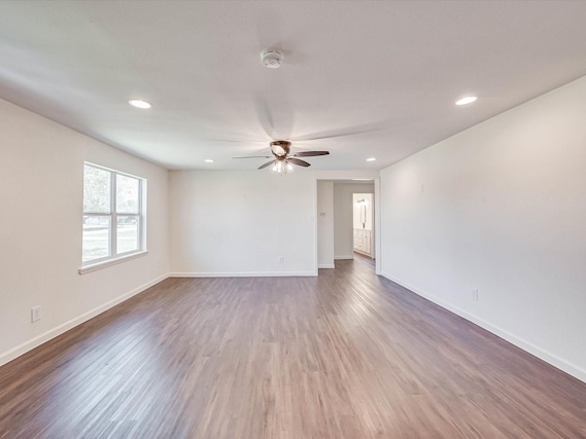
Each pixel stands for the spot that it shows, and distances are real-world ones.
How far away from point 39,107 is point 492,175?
4.62 meters

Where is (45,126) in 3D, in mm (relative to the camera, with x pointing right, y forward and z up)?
(-2585, 2584, 968)

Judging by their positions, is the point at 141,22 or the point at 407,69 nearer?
the point at 141,22

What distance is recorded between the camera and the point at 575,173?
217 cm

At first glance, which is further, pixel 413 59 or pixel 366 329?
pixel 366 329

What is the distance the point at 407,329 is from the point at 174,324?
2.75m

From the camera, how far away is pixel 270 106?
2.40m

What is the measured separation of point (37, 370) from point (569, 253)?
449 centimetres

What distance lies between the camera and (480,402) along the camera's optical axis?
6.11 ft

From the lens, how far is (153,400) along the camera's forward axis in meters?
1.78

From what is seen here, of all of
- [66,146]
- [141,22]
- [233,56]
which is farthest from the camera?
[66,146]

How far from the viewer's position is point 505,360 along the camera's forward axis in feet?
7.90

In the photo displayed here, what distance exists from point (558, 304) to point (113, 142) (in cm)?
512

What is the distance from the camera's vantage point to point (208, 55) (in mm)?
1638

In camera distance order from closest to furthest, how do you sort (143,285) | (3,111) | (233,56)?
(233,56), (3,111), (143,285)

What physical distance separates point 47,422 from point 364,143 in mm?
4062

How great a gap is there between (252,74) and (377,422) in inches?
97.1

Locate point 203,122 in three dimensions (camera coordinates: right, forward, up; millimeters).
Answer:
(-979, 2774, 1051)

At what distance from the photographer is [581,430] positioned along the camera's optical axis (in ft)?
5.39

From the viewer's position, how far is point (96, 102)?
7.37 ft

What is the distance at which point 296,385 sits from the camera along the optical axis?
6.55 ft

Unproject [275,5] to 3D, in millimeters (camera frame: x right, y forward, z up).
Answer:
(-90, 1275, 1052)

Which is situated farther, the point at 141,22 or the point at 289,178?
the point at 289,178
